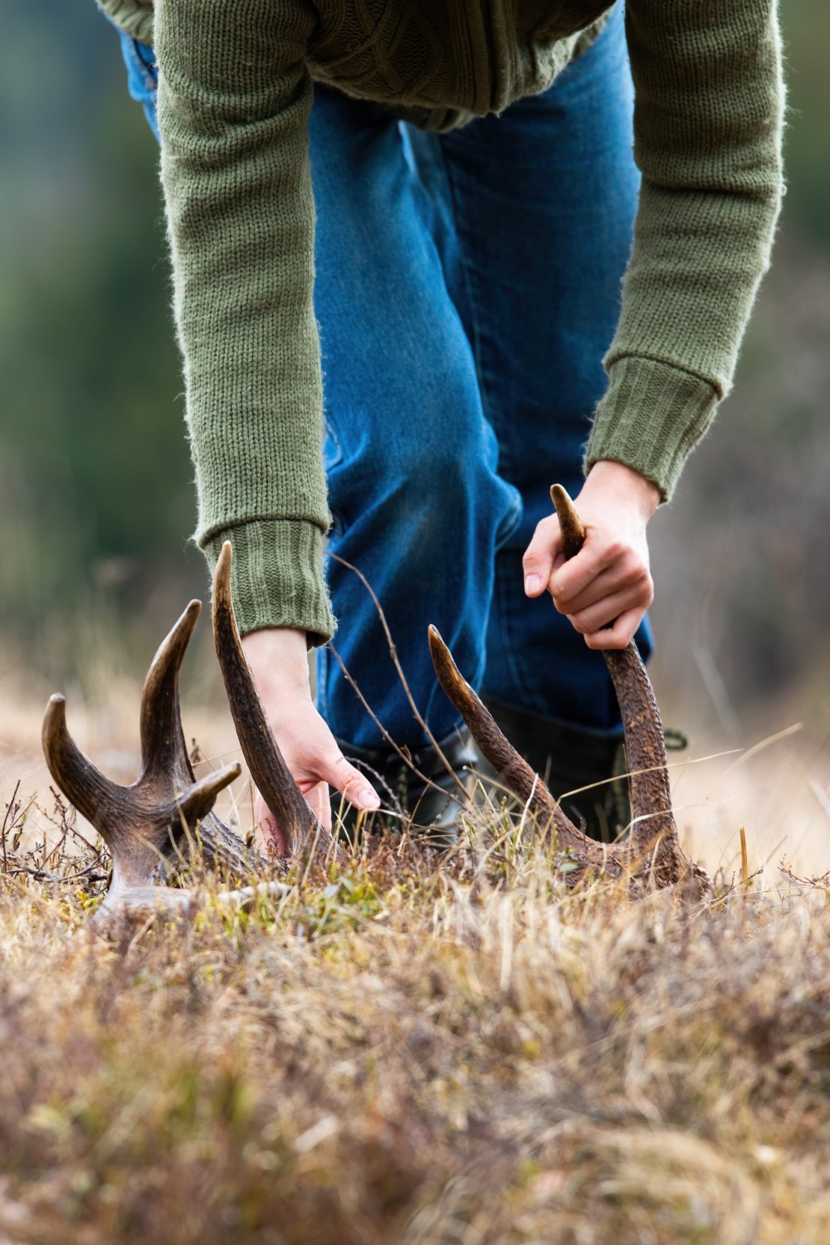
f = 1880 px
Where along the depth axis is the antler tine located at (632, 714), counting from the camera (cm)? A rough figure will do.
Relative to the camera, the antler tine located at (632, 714) sits at a depth of 129cm.
